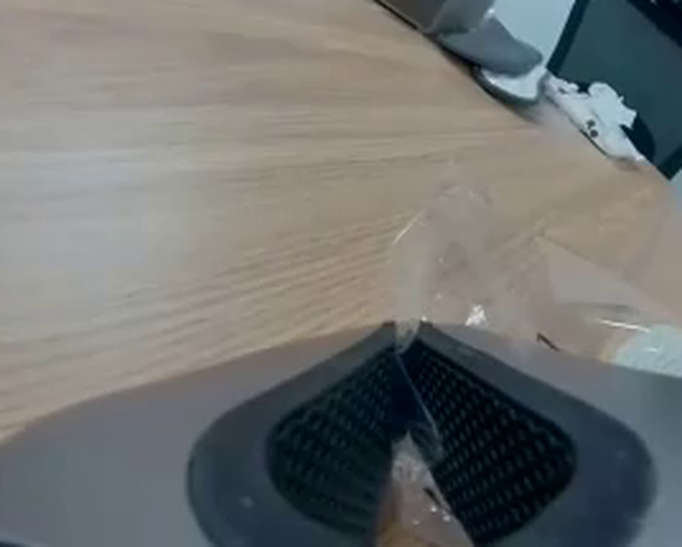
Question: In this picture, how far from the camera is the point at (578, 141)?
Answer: Approximately 40.3 cm.

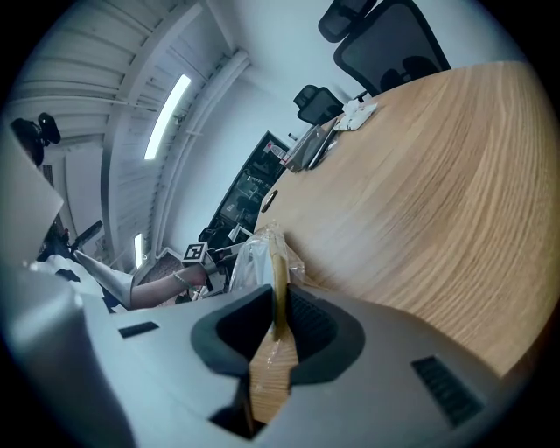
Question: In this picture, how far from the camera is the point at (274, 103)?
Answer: Approximately 217.1 cm.

